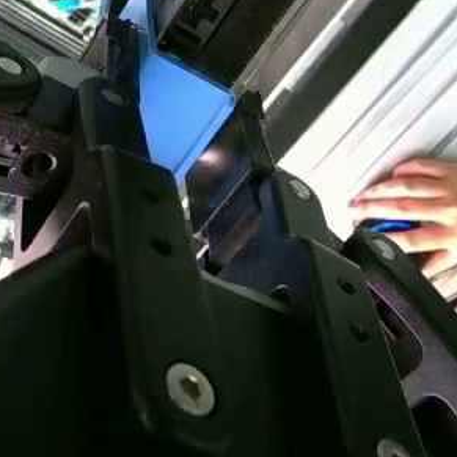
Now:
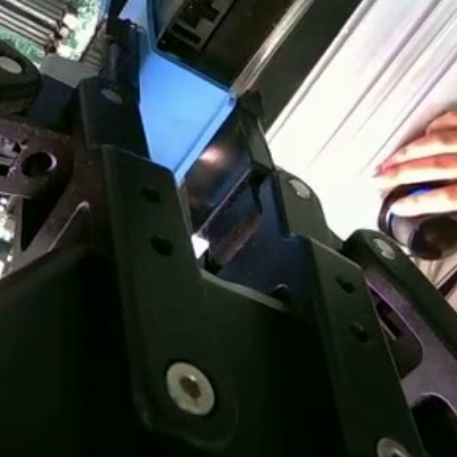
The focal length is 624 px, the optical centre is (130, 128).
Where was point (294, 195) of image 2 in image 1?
on the gripper
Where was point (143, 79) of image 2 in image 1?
moved
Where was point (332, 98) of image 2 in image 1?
[314, 140]
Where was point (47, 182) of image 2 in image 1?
on the gripper
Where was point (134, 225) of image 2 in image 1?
on the gripper
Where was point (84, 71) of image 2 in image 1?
on the gripper
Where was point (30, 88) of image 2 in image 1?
on the gripper
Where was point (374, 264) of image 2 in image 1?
on the gripper
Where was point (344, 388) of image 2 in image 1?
on the gripper
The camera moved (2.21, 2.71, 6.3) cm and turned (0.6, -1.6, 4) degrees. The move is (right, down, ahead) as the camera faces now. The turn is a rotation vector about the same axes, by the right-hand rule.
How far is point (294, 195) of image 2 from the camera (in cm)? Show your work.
In image 1: it moves with the camera, so can't triangulate
Depth by eye: about 12.0 cm
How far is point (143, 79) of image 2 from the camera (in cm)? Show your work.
In image 1: it moved, so can't triangulate
Depth by eye: about 13.0 cm
